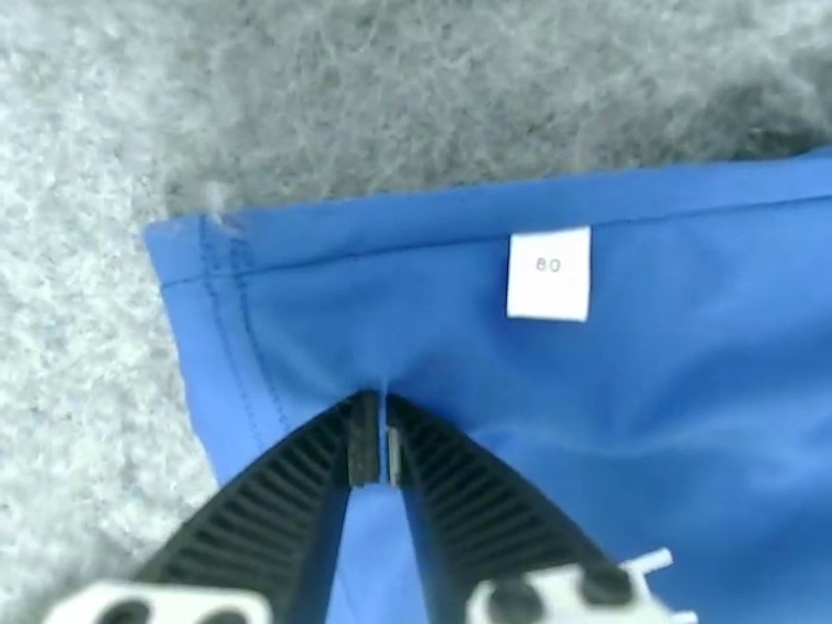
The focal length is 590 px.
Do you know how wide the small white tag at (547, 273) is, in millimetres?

15 millimetres

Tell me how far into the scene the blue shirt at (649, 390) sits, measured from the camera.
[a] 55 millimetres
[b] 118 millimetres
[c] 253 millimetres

[b]

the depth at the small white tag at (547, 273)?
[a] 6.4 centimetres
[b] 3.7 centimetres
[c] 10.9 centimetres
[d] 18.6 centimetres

[c]

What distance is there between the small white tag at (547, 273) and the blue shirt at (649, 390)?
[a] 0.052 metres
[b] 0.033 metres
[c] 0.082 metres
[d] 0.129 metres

[b]

